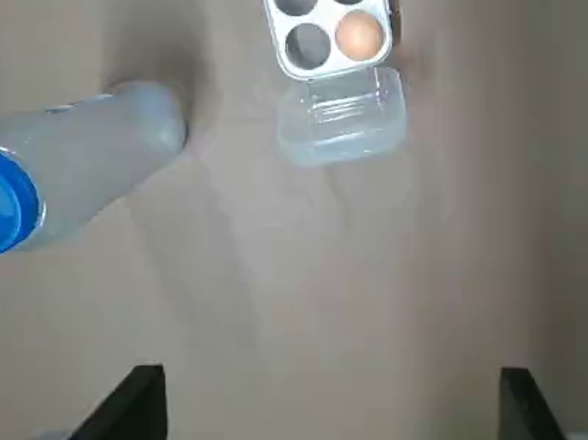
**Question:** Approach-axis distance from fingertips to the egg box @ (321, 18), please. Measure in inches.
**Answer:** 14.2 in

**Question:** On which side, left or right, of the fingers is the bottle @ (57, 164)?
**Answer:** left

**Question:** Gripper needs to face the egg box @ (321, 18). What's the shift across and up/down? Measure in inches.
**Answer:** 1.5 in to the left and 6.2 in up

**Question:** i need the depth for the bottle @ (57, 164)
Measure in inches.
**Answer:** 13.9 in

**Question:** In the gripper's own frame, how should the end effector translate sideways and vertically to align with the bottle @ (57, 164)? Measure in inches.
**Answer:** 7.4 in to the left and 1.7 in up

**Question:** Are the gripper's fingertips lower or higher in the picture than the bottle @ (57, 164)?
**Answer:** lower

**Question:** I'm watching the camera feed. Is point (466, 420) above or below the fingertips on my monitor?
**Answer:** below

